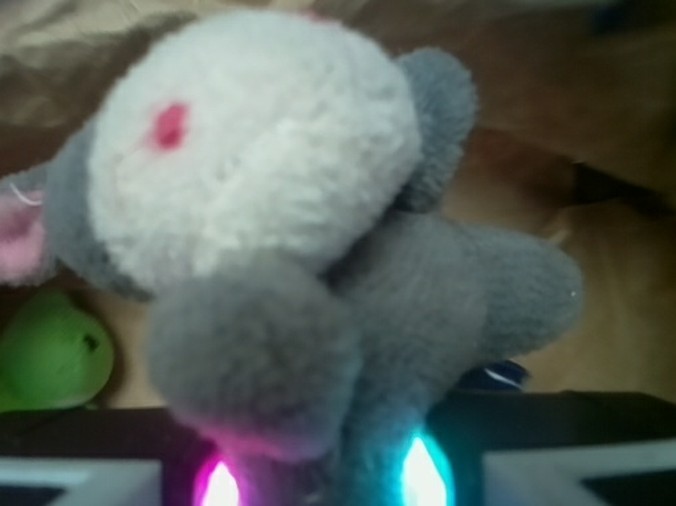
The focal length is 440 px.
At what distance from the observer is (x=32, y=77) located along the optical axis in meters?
0.068

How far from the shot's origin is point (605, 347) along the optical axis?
160 millimetres

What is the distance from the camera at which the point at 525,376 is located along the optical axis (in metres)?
0.158

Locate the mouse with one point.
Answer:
[298, 274]

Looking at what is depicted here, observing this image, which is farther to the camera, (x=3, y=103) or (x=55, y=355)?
(x=55, y=355)

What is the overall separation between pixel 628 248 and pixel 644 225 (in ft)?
0.033

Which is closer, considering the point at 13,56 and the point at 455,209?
the point at 13,56

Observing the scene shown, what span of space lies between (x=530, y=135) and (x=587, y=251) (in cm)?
6.8

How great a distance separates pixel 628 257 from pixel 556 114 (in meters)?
0.081

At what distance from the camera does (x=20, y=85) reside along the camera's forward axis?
67 mm

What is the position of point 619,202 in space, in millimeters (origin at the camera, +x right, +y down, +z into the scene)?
(107, -20, 169)

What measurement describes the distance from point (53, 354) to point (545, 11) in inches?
6.04

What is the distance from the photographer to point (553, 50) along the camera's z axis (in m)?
0.095

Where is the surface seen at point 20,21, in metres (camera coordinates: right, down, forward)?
(-0.049, -0.037, 0.063)

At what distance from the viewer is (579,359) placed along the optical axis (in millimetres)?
159

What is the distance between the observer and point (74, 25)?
0.216ft

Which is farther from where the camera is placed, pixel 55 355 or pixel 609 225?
pixel 609 225

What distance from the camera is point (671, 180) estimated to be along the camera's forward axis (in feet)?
0.405
